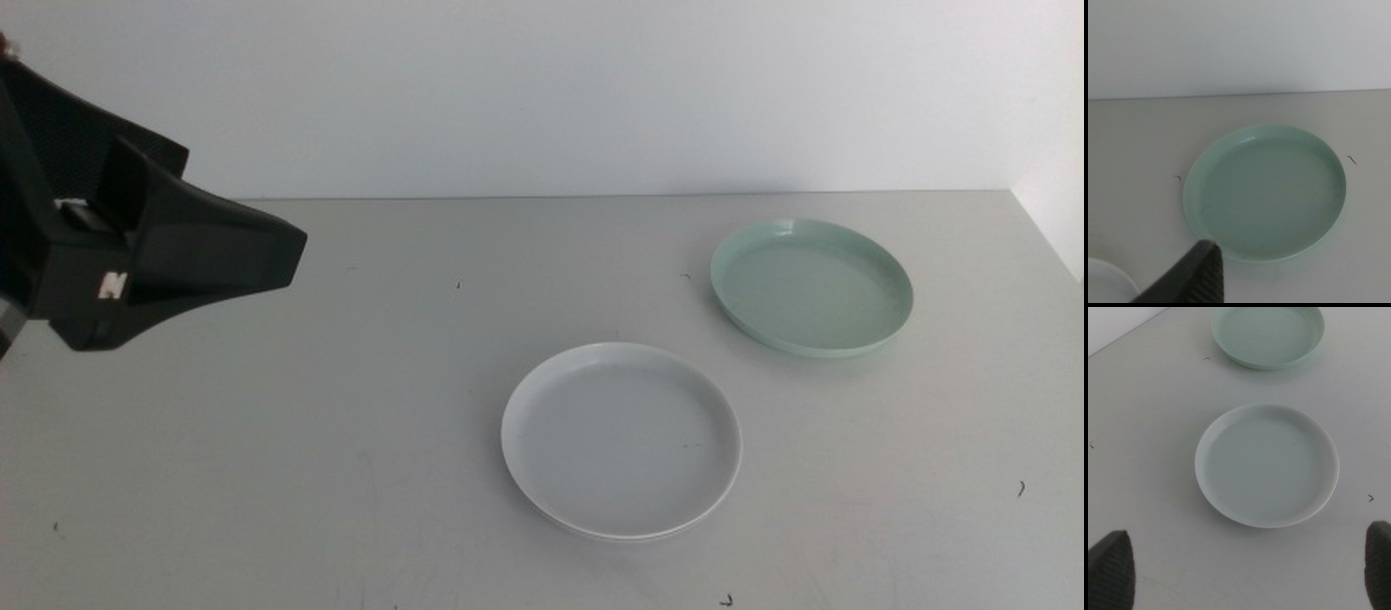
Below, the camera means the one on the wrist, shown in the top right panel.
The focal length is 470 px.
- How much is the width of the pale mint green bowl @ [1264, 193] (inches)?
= 7.3
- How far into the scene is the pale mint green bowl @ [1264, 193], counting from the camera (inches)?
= 21.6
